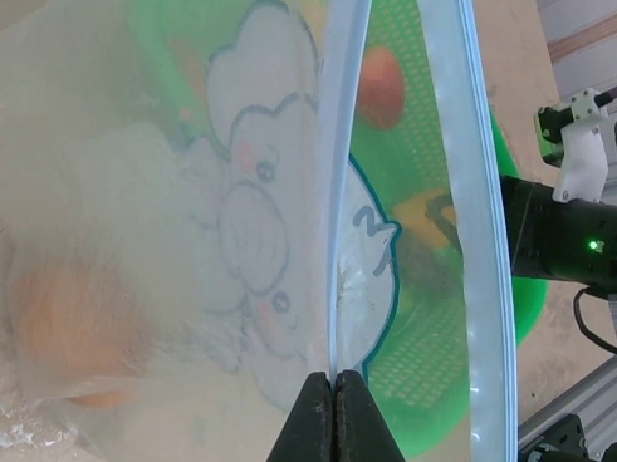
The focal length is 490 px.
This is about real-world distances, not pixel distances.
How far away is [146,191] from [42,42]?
12.1 cm

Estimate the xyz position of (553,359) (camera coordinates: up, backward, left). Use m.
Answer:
(-0.159, -0.593, -0.303)

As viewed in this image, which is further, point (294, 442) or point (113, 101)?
point (113, 101)

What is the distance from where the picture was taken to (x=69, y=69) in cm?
32.1

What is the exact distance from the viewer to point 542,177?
24.89 inches

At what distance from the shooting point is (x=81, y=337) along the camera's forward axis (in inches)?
12.37

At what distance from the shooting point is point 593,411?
62.5cm

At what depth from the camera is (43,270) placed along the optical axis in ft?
1.015

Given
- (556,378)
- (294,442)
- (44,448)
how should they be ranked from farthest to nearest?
(556,378), (44,448), (294,442)

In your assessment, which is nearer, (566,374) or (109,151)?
(109,151)

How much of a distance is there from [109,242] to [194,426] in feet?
0.455

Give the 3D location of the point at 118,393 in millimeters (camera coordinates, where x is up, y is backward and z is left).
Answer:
(-107, -325, 124)

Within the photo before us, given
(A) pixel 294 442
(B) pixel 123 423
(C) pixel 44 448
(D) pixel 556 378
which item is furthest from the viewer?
(D) pixel 556 378

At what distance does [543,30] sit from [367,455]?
2.528 ft

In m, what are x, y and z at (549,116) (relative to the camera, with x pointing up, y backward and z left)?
(0.081, -0.336, -0.170)

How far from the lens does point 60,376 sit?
0.308 m

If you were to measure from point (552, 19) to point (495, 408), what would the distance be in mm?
787

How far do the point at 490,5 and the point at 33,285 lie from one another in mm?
610

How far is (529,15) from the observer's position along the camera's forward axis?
67.1 centimetres

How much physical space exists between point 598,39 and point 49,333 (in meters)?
0.776

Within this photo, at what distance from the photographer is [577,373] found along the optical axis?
0.618 meters

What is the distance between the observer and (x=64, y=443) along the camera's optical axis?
1.005 ft
